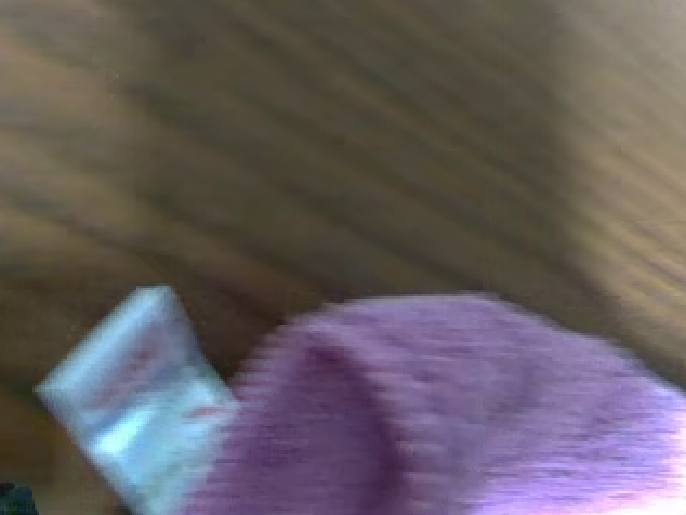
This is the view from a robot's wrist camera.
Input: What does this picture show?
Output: A blurry close-up shows a purple fabric item with a white tag sticking out, against a brown wood-like surface.
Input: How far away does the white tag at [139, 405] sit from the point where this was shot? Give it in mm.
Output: 113 millimeters
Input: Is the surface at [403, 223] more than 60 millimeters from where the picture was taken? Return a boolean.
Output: true
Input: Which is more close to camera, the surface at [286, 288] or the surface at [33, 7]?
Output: the surface at [33, 7]
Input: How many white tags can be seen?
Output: There is one white tag.
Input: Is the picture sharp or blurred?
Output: Blurred
